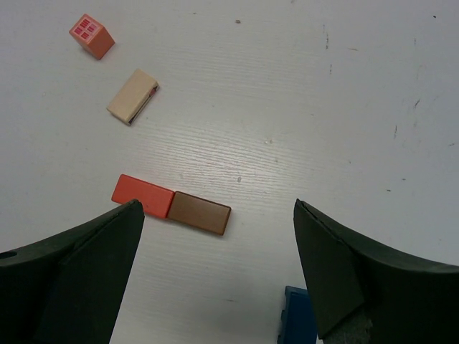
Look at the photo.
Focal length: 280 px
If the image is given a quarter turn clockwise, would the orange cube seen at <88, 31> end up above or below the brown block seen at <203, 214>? above
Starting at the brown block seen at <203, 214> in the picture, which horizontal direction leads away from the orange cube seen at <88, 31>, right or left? right
